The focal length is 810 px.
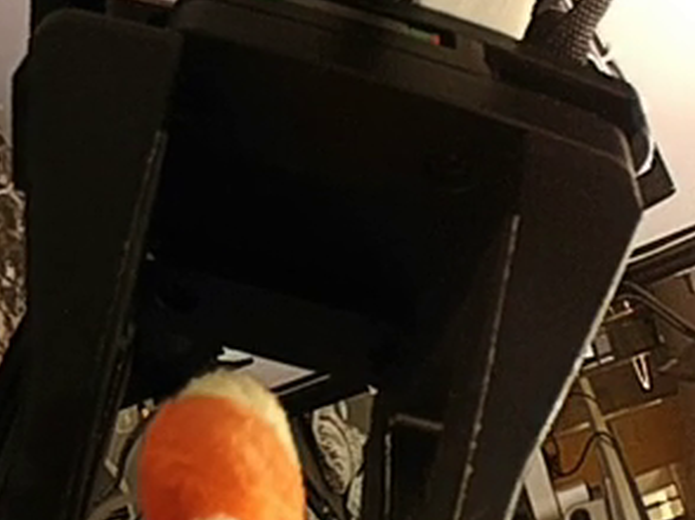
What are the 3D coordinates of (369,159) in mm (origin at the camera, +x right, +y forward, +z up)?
(3, 121, 15)

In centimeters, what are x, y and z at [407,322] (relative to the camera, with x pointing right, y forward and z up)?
(1.1, 14.5, -1.1)

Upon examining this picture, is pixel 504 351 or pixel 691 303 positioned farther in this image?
pixel 691 303

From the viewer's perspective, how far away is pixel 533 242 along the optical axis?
0.340 ft

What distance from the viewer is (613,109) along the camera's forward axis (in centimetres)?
13.1

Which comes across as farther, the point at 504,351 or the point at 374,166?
the point at 374,166

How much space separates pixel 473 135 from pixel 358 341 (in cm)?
4.9

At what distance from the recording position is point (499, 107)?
0.114m

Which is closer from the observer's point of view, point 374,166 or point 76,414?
point 76,414

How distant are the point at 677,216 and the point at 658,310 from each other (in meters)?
0.103

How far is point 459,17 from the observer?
0.138 meters

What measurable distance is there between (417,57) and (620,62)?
660mm

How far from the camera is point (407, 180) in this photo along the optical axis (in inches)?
4.84

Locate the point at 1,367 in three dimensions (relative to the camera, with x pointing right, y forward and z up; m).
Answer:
(-0.249, 0.545, -0.076)

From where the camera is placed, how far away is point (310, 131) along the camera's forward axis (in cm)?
11.7

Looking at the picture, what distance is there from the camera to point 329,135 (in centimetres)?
11.8

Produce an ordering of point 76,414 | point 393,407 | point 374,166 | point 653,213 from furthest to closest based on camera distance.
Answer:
point 653,213 → point 393,407 → point 374,166 → point 76,414

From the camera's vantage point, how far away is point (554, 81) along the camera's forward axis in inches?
5.08

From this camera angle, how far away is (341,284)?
14.2cm

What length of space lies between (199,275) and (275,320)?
0.053 feet

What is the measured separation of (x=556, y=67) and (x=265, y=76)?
50mm

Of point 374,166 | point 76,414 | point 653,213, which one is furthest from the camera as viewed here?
point 653,213
